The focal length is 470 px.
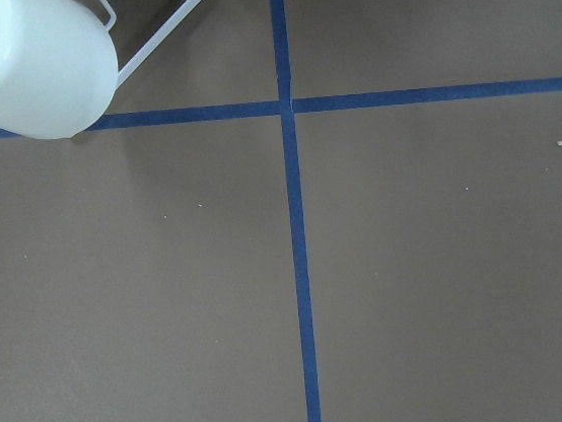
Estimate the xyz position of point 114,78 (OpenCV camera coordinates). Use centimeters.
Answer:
(-8.4, -6.7, 24.2)

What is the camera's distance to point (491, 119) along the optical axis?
0.334 meters

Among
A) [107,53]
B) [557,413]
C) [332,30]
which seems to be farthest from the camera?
[557,413]

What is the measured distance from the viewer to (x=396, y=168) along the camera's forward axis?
13.22 inches

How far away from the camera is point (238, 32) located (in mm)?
326

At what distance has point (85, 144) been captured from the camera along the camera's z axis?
0.330m

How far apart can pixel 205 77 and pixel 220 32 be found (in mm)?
32

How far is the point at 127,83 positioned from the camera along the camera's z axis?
0.327 meters

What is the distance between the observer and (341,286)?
0.342m

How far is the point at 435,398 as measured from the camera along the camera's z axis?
1.153ft

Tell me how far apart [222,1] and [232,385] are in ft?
0.893

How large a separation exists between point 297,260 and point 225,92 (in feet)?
0.421

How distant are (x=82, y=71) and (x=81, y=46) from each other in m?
0.011

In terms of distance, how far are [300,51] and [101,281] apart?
21.4cm

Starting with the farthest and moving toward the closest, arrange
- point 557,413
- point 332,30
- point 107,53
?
point 557,413 > point 332,30 > point 107,53

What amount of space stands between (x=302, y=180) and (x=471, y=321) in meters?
0.164

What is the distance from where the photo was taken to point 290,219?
337 millimetres

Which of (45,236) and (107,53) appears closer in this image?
(107,53)

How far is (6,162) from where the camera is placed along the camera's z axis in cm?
33.0

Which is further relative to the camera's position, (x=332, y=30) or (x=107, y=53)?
(x=332, y=30)

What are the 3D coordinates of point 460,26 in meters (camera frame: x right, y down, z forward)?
(0.126, -0.130, 0.328)

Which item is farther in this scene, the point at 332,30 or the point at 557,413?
the point at 557,413

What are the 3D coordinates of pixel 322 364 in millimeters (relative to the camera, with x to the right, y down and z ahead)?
(30, 113, 347)
